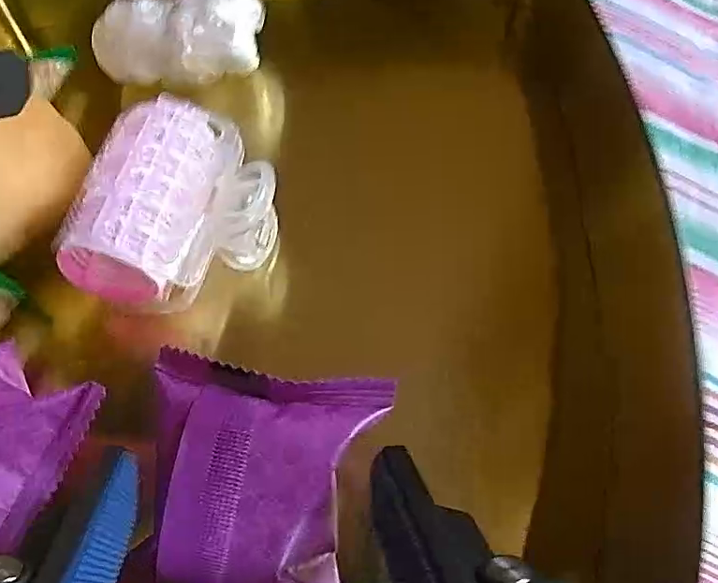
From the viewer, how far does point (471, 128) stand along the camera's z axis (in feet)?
0.688

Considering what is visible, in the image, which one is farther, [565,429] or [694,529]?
[565,429]

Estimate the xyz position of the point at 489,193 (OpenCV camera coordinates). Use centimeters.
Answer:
(4.6, -3.4, 19.6)

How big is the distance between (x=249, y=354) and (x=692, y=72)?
0.801 feet

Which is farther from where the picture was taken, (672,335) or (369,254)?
(369,254)

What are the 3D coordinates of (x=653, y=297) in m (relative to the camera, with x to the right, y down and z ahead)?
(0.076, 0.001, 0.134)

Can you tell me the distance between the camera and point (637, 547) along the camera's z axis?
0.388 feet

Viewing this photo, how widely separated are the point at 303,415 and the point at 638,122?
0.119 metres

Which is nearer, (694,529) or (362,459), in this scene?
(694,529)

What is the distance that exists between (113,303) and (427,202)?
0.355 feet

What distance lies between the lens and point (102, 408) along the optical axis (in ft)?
0.532

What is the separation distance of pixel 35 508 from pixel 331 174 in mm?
144

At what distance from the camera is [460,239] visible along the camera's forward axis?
188mm

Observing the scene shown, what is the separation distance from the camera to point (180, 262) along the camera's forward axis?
153 millimetres

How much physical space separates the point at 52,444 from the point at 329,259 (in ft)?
0.335

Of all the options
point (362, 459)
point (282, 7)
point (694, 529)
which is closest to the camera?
point (694, 529)

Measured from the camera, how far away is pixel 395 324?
17.5cm

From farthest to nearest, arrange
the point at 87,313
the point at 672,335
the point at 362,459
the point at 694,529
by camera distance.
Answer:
the point at 87,313, the point at 362,459, the point at 672,335, the point at 694,529

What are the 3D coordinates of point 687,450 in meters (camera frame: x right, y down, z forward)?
(0.073, 0.033, 0.106)

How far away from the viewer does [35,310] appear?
17.7 centimetres

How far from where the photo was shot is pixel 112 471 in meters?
0.097

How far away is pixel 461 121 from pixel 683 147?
100 mm

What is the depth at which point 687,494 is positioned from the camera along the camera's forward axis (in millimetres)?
102
